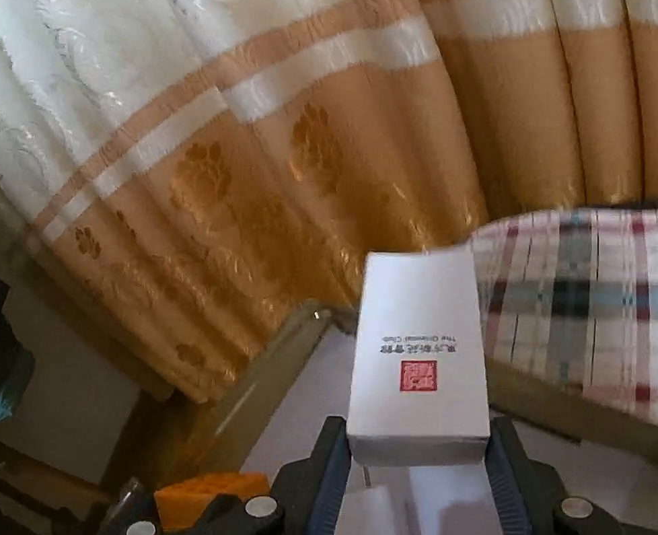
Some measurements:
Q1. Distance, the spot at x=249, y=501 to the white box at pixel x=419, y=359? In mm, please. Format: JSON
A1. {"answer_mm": 67}

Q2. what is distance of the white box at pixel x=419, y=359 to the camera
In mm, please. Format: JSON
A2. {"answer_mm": 122}

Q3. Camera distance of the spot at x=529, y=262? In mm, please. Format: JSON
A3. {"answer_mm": 222}

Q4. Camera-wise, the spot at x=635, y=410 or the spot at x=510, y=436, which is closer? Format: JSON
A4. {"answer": "spot at x=510, y=436"}

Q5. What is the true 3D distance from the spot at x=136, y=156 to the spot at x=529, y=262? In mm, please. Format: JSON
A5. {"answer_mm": 427}

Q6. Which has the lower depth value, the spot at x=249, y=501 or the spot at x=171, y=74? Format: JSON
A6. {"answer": "spot at x=249, y=501"}

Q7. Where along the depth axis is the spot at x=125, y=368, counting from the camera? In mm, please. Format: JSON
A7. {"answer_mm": 1145}

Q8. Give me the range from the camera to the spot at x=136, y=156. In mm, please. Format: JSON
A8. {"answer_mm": 438}

